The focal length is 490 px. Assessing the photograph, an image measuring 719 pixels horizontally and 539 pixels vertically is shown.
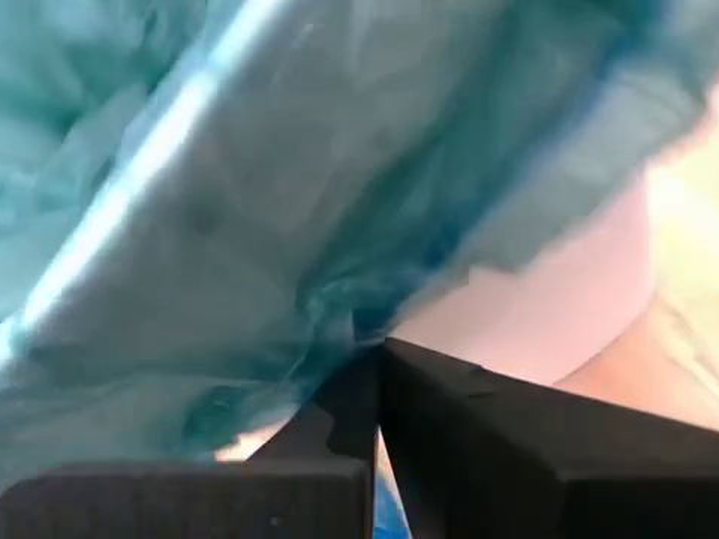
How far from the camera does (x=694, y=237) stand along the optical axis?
0.273 m

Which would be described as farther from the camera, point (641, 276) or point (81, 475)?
point (641, 276)

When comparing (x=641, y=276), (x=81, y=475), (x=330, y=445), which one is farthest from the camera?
(x=641, y=276)

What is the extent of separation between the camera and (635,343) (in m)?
0.275

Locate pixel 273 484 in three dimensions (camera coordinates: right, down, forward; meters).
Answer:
(-0.006, 0.016, 0.035)

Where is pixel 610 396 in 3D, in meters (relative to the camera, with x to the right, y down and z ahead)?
(0.137, 0.070, 0.275)

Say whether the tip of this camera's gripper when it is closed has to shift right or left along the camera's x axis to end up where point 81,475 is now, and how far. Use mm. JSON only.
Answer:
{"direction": "left", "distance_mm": 23}

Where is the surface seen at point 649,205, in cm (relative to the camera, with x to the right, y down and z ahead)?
(16.6, -3.7, 28.9)

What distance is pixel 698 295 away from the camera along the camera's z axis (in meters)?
0.265

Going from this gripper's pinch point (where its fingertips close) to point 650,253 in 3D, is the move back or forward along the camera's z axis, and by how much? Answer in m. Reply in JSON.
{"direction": "forward", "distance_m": 0.173}

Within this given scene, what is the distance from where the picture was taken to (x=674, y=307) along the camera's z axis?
0.270 m

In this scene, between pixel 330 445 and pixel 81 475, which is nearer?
pixel 81 475

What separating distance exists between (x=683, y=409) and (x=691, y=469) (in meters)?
0.266

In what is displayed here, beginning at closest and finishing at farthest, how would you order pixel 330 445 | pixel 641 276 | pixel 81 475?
pixel 81 475
pixel 330 445
pixel 641 276

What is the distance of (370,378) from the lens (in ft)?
0.270

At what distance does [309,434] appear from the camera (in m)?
0.063

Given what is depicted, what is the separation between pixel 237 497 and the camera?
0.115 feet

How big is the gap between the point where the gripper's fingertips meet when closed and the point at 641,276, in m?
0.230

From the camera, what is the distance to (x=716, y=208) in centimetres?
27.1

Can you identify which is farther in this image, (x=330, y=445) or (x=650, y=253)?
(x=650, y=253)

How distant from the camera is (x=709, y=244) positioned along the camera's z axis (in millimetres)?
269

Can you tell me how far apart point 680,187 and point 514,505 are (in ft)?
0.977

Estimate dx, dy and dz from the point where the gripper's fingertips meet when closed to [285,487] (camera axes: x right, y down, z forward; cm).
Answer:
(-0.8, -0.3, -7.4)

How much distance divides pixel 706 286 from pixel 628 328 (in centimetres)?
4.2

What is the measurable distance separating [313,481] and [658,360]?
11.22 inches

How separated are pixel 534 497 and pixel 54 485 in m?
0.038
